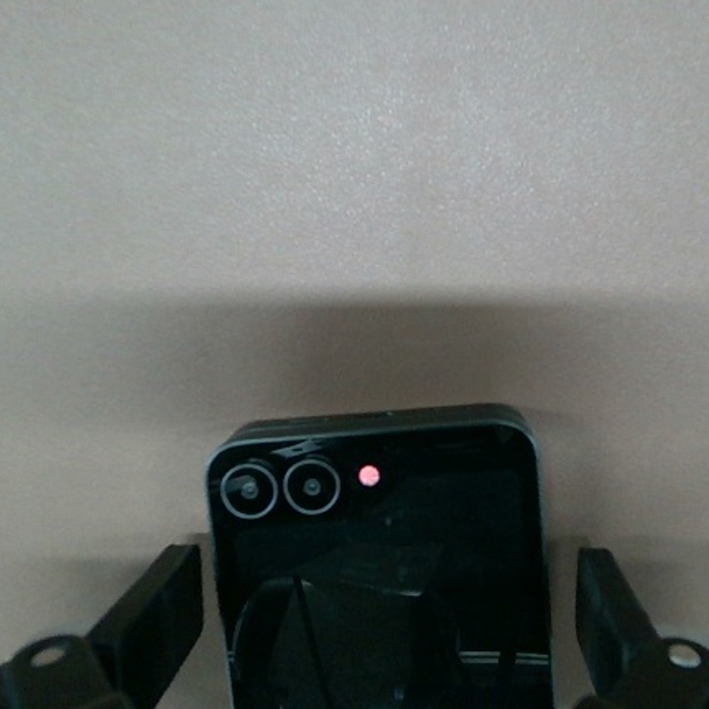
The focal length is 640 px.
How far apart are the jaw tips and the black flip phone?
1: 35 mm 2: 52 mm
1
